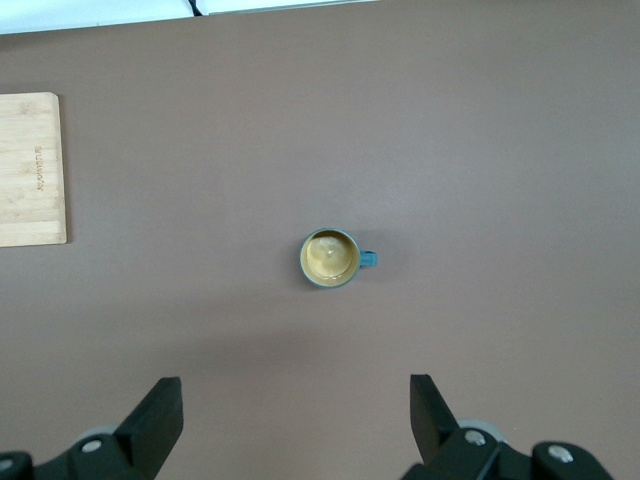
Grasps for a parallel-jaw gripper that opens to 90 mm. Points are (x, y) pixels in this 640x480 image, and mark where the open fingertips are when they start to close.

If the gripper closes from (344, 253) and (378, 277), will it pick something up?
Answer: No

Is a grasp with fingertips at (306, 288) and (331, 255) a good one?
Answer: Yes

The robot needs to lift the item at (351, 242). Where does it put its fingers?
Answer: [[339, 260], [381, 252]]

